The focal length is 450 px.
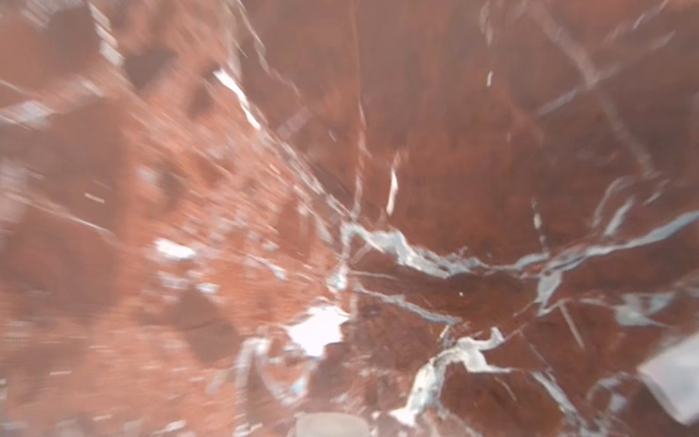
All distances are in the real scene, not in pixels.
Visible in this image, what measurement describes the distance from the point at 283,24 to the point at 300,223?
0.08 meters

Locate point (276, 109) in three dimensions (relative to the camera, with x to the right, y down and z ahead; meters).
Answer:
(-0.029, -0.040, 0.173)

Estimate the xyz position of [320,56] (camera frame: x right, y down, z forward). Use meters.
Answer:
(-0.012, -0.058, 0.172)

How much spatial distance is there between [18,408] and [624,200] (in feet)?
0.80

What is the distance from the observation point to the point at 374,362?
5.99 inches

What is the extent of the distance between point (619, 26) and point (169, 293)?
181mm

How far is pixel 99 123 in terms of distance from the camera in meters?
0.19

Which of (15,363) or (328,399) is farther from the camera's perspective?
(15,363)

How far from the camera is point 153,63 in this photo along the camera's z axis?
19.0 cm

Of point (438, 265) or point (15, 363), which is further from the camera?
point (15, 363)

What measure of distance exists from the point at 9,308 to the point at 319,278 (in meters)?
0.14

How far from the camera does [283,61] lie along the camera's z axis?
17.5 centimetres

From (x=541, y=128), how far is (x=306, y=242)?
3.44 inches

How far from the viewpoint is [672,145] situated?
14.0cm

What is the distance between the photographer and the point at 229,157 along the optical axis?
17.5 cm

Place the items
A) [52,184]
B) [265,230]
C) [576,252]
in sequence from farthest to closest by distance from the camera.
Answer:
[52,184] → [265,230] → [576,252]

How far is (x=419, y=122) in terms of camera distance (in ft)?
0.52

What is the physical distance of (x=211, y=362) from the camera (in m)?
0.17

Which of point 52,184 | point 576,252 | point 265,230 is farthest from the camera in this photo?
point 52,184

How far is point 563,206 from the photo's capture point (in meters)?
0.14

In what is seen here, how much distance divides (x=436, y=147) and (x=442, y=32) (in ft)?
0.13

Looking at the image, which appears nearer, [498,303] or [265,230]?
[498,303]

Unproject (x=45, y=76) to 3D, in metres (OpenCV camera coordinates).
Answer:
(-0.145, -0.063, 0.204)
